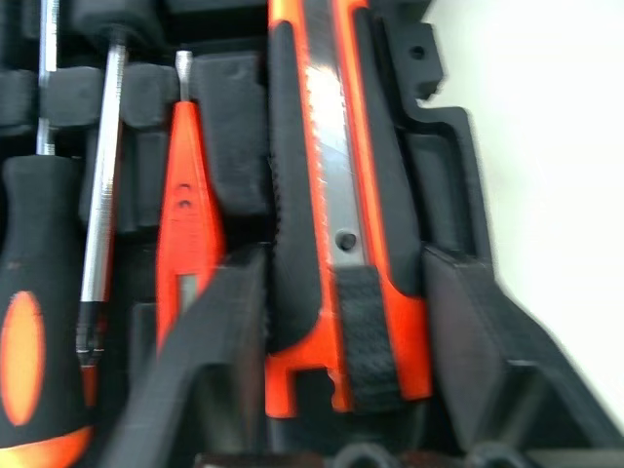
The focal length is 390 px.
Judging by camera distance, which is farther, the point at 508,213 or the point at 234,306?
the point at 508,213

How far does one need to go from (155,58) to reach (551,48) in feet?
0.463

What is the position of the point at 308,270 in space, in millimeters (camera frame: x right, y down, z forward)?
(-1, 9, 97)

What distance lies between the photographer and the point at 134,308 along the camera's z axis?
104 mm

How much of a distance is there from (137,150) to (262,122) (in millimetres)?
37

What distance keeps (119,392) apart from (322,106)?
3.72 inches

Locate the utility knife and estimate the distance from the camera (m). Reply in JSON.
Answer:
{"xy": [336, 214], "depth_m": 0.101}

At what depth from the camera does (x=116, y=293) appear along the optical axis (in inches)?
4.19

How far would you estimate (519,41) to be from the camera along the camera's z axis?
0.142 m

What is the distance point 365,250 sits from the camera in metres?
0.099

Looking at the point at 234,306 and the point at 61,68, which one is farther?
the point at 61,68

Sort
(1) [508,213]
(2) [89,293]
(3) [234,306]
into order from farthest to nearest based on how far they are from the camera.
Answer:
(1) [508,213] > (2) [89,293] > (3) [234,306]

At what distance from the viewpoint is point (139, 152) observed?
0.358ft

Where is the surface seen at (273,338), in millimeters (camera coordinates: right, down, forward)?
(-9, 25, 93)

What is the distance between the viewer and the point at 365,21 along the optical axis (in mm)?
109

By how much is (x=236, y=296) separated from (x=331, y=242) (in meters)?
0.030

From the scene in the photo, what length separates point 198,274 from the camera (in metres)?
0.097

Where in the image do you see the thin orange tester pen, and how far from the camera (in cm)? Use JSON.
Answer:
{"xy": [184, 214], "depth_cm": 10.2}

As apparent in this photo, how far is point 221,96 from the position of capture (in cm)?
11.0
